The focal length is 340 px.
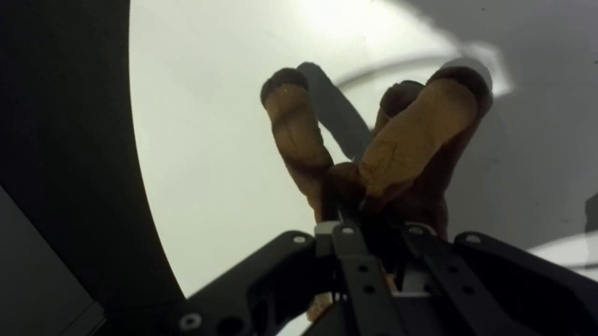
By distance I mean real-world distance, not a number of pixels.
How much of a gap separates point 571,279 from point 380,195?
72 mm

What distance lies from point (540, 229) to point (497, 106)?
96mm

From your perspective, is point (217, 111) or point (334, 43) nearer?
point (334, 43)

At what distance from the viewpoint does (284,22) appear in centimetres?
22.7

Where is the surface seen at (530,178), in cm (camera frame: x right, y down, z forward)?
(15.0, 0.5, 22.4)

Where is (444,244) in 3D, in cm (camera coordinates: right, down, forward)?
(5.1, 2.6, 12.2)

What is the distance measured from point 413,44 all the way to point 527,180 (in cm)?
11.7

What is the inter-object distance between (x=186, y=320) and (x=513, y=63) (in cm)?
21.4

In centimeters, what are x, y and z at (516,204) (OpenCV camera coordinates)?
(14.8, 2.4, 23.5)

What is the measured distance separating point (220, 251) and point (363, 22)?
251 millimetres

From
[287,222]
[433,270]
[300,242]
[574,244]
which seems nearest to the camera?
[433,270]

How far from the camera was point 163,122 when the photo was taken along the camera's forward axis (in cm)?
29.4

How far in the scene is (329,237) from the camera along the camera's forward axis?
0.13 metres

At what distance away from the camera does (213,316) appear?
8.5cm

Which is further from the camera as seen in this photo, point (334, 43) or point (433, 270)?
point (334, 43)

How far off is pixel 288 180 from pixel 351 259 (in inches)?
7.22

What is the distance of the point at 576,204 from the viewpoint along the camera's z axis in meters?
0.22

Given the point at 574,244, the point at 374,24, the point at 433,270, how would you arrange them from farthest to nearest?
the point at 574,244 > the point at 374,24 > the point at 433,270

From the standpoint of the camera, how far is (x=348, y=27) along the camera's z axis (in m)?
0.22

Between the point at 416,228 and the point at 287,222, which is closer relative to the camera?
the point at 416,228

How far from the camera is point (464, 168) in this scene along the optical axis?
0.768ft

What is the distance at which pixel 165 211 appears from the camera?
1.133ft

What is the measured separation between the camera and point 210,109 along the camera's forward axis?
27.4 centimetres
